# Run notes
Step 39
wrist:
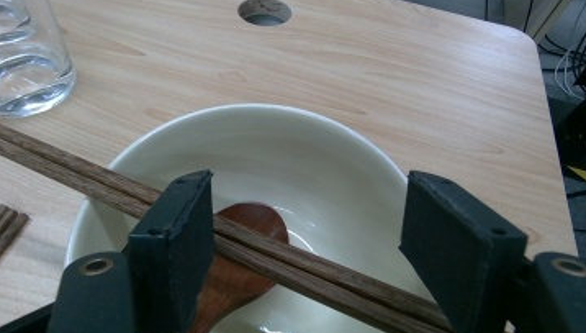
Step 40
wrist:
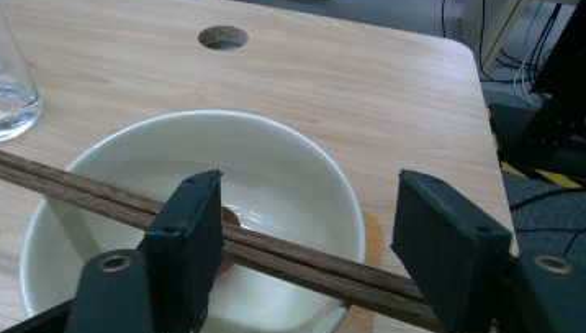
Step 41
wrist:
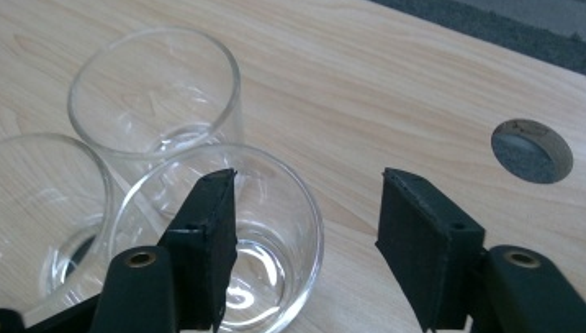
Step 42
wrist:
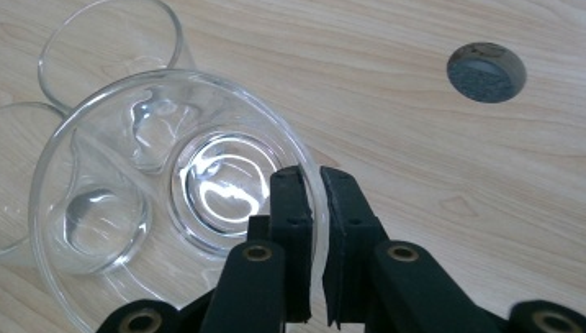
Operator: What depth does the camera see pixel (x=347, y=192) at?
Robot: 9.4 centimetres.
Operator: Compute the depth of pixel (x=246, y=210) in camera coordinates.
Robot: 16.3 centimetres.
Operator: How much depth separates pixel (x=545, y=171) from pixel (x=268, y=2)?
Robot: 7.2 centimetres.
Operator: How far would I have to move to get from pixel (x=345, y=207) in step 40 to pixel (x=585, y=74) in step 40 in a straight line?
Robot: 121.7 centimetres.
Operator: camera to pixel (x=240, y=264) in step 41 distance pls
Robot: 19.3 centimetres.
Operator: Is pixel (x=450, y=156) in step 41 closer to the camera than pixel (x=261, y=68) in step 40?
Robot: Yes.
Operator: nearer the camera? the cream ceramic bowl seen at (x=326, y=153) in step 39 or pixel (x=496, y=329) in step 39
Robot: Pixel (x=496, y=329) in step 39.
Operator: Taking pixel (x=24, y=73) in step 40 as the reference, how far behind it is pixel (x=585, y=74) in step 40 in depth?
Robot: 78.9 centimetres.
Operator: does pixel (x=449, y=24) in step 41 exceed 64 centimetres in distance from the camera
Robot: Yes.
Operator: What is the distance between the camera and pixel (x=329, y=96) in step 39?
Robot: 26.7 centimetres.
